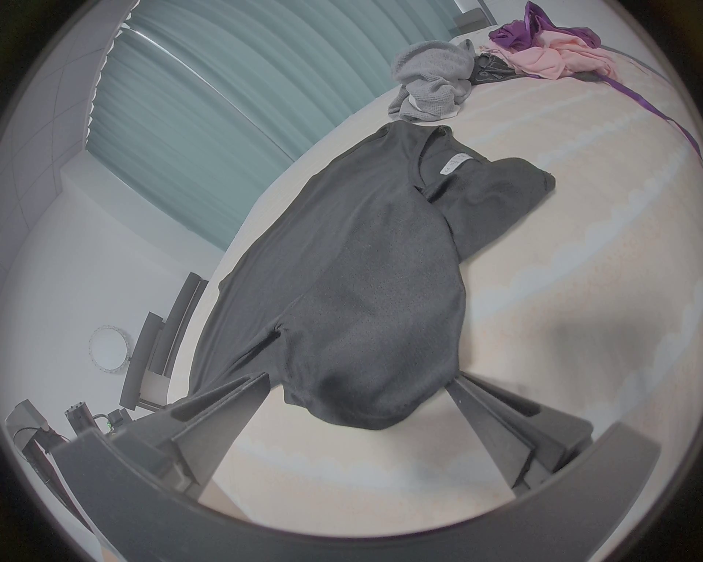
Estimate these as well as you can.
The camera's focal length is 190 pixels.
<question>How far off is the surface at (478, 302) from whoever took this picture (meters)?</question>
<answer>0.090 meters</answer>
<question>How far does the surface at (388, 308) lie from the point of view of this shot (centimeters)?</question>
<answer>12.2 centimeters</answer>
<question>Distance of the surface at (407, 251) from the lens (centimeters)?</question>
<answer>13.4 centimeters</answer>
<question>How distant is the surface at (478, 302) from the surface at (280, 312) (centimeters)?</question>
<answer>19.1 centimeters</answer>
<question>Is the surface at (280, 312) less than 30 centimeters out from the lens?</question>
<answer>yes</answer>
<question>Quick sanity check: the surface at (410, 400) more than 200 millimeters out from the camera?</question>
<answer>no</answer>
